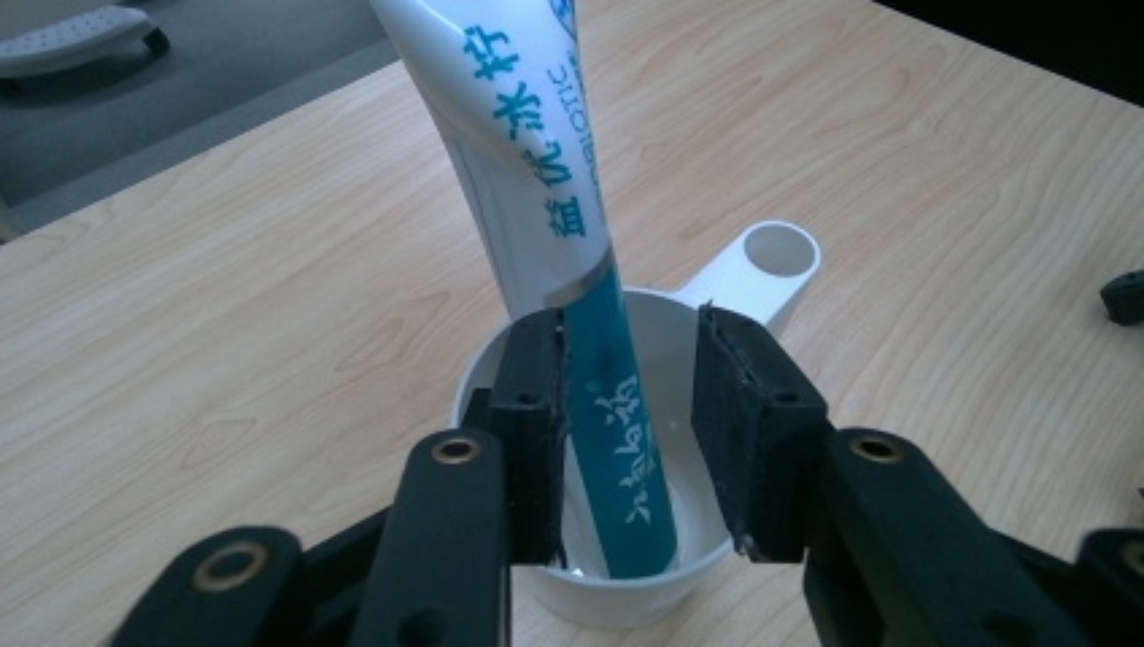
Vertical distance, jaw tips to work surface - 5 in
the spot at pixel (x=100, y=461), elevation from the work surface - 0 in
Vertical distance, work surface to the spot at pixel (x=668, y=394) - 2 in
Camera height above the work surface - 9 in
